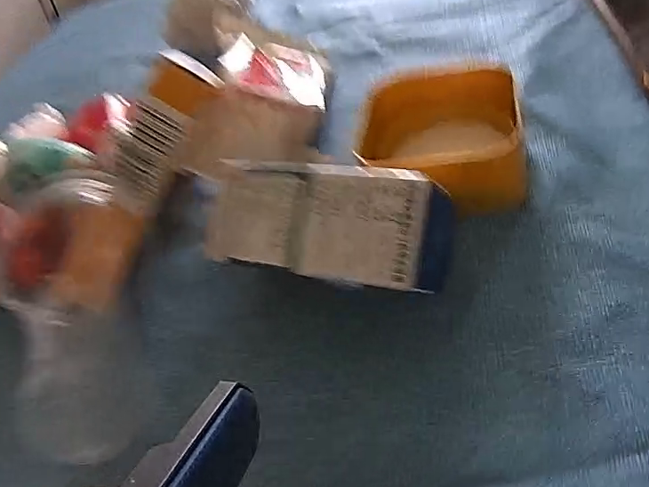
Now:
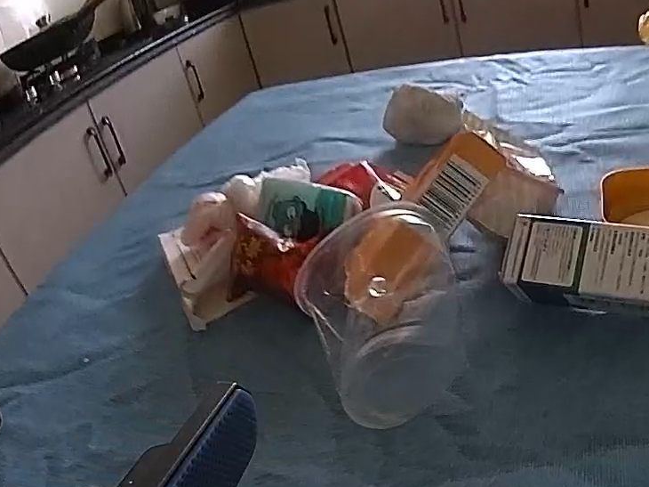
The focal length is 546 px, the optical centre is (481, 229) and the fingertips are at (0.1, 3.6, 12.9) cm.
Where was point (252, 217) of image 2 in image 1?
out of view
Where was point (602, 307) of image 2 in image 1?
[345, 286]
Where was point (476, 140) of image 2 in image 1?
[181, 72]
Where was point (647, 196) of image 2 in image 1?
[436, 110]
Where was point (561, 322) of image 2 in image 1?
[310, 302]
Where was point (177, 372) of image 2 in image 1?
out of view
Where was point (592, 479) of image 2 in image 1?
out of view
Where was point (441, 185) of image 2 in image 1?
[134, 136]
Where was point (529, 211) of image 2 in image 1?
[252, 153]
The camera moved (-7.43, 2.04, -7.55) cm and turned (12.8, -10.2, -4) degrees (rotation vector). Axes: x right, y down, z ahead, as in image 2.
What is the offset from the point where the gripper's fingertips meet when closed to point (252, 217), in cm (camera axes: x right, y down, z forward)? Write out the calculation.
Match in image 1: out of view, so can't triangulate
Depth by eye ≈ 33.0 cm
Right of the camera ≈ -14.8 cm
Down from the camera ≈ -0.7 cm
From the fingertips = (right, down, depth) − fingertips = (-14.8, -0.7, 33.0) − (0.1, 3.6, 12.9) = (-14.9, -4.3, 20.1) cm
Between the fingers? no
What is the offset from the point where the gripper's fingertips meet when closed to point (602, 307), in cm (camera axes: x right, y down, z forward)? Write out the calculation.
Match in image 1: (345, 286)
Lens distortion: small
Corrected for the turn = (345, 286) rotated by (-12.8, 10.2, 4) degrees = (433, 404)
Shift in x = 433 − 602 = -169 px
Pixels from centre = 433 − 481 = -48 px
Depth = (focal length × move right − pixels from centre × move ahead) / shift = (546 × (-7.43) − (-48) × (-7.55)) / (-169) = (-4056.78 − 362.4) / (-169) = -4419.18 / (-169) = 26.1 cm
Right of the camera ≈ 6.0 cm
Down from the camera ≈ 3.9 cm
From the fingertips = (right, down, depth) − fingertips = (6.0, 3.9, 26.1) − (0.1, 3.6, 12.9) = (5.9, 0.3, 13.2) cm
Between the fingers? no
